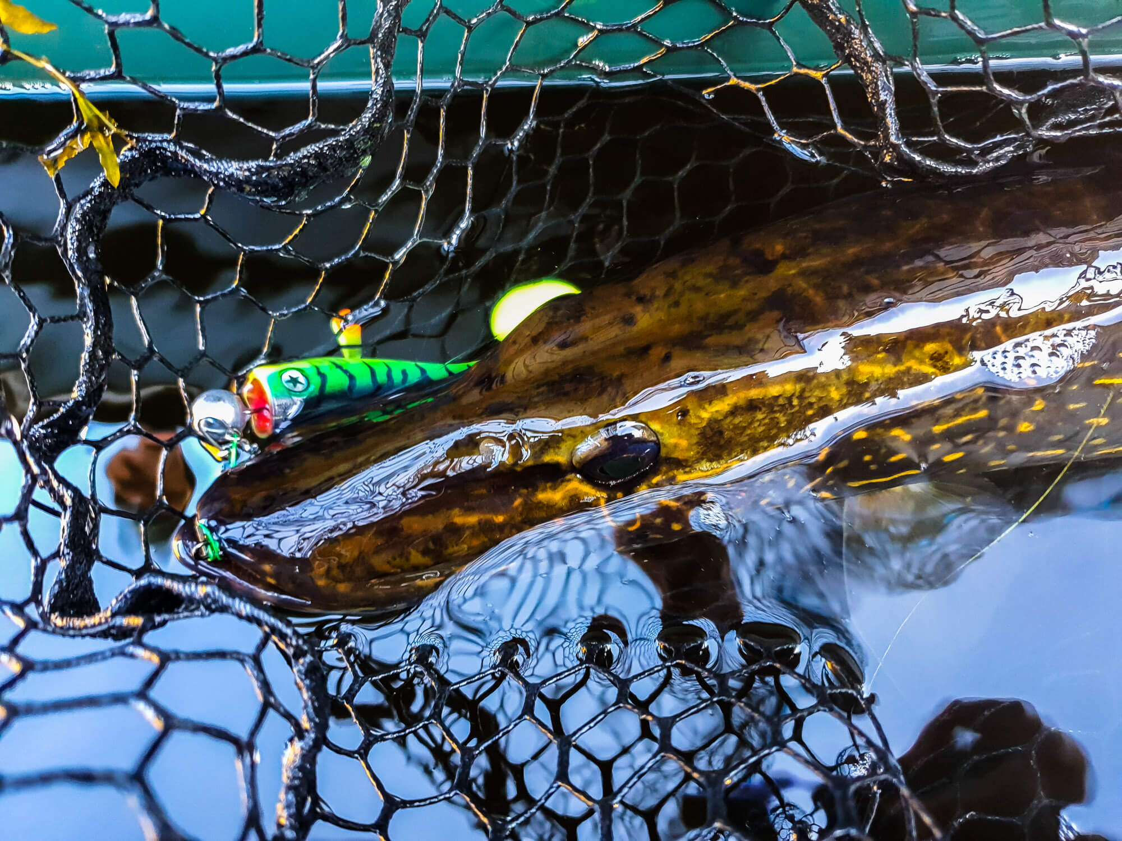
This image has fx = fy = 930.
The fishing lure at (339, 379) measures 2.0 centimeters across.
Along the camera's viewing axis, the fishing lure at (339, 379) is 21.3 centimeters out.
